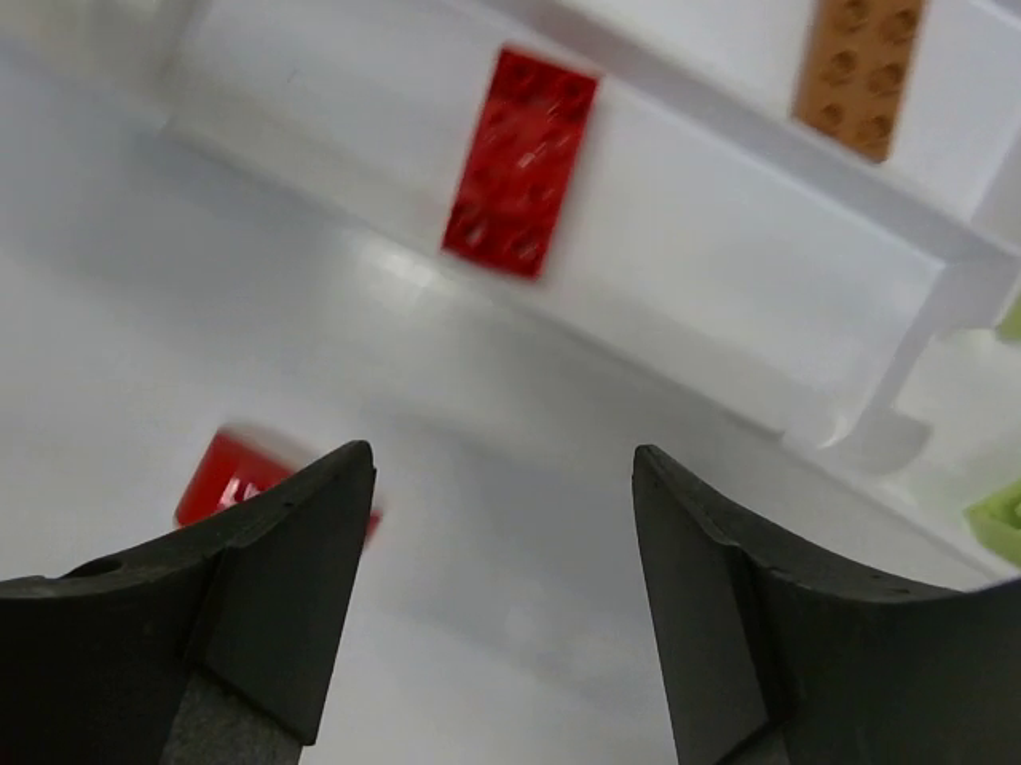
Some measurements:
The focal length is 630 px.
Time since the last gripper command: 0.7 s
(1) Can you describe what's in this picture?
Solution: A dark two-fingered gripper is over a white surface, near a white divided tray with toy bricks in it and a few other colourful pieces around.
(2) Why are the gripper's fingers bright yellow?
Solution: They aren't yellow; they're black.
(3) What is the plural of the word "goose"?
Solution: Geese
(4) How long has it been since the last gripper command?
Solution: 0.7 s
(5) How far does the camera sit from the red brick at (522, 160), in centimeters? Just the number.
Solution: 18.4
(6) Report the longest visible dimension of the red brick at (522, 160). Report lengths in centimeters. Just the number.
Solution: 6.3
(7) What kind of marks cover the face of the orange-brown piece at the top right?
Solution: Rows of round circles
